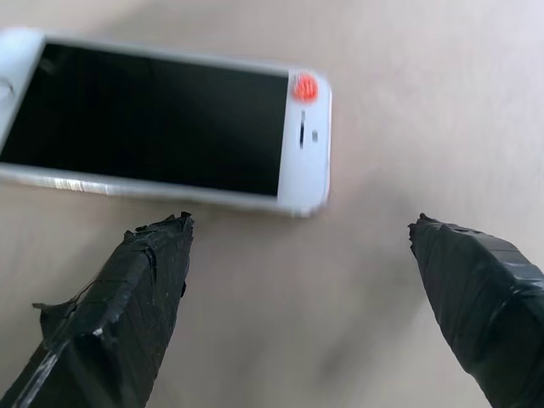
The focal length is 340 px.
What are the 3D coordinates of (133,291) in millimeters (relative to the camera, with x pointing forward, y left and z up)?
(61, 25, -16)

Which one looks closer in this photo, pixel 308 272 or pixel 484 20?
pixel 308 272

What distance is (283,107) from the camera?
0.127 metres

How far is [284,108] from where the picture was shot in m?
0.127

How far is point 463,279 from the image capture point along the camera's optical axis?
73mm

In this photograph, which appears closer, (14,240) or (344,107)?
(14,240)

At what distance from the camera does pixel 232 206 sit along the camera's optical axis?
0.374 ft

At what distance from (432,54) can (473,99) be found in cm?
2.8

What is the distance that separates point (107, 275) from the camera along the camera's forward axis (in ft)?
0.207

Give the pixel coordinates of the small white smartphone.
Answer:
[170, 127]

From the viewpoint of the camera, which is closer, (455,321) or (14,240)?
(455,321)

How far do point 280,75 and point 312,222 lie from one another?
61 mm

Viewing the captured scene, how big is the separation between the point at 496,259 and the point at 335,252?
0.053m

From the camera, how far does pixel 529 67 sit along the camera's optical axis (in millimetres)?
159

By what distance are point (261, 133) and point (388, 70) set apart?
0.068 m

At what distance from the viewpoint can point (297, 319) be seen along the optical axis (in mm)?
105

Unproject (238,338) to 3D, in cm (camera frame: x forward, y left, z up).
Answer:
(9.9, 0.9, -4.0)

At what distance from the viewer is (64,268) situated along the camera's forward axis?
10.2cm
